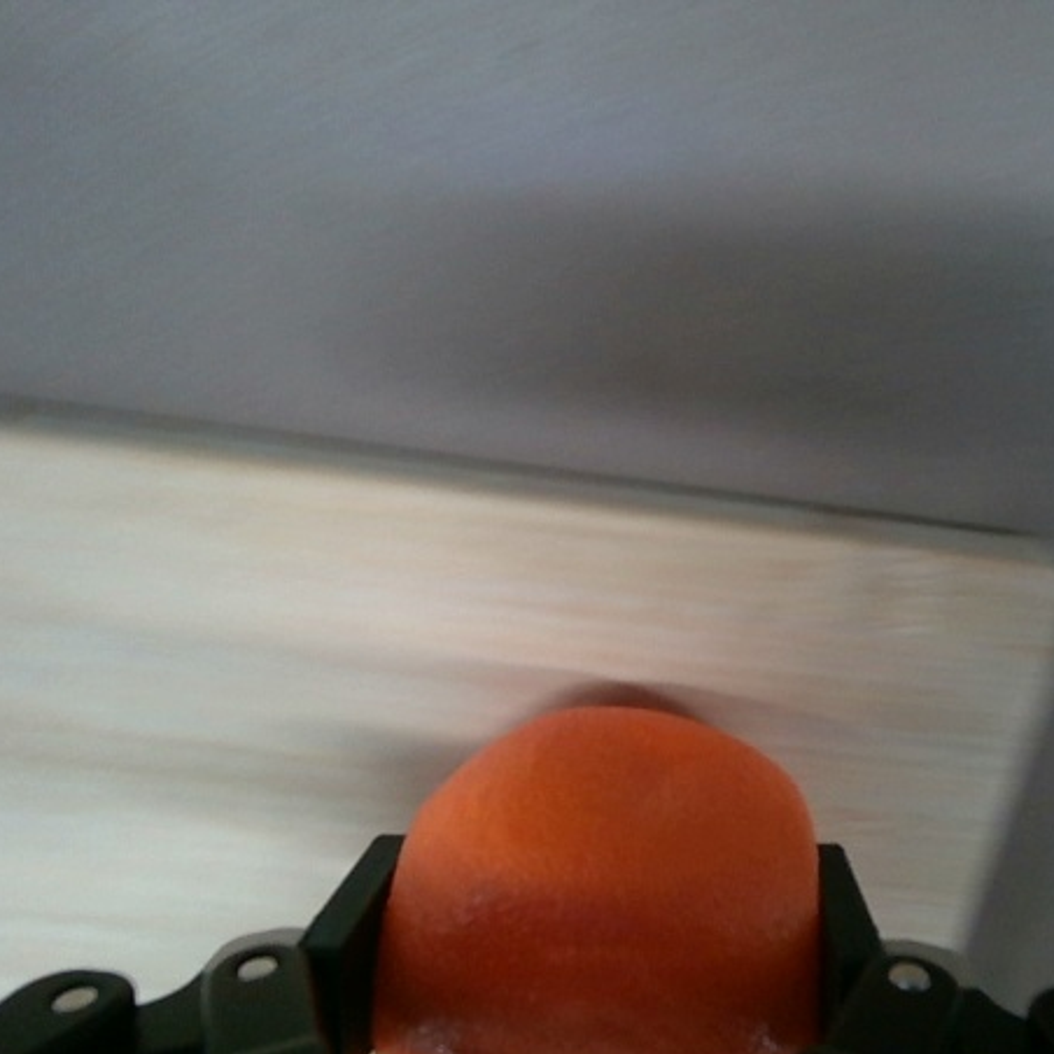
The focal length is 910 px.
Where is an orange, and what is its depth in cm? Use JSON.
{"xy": [598, 950], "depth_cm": 12.2}
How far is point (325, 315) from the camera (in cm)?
15.3
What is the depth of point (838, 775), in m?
0.171
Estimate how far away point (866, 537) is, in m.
0.155
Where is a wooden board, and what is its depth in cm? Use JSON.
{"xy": [204, 663], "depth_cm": 16.3}
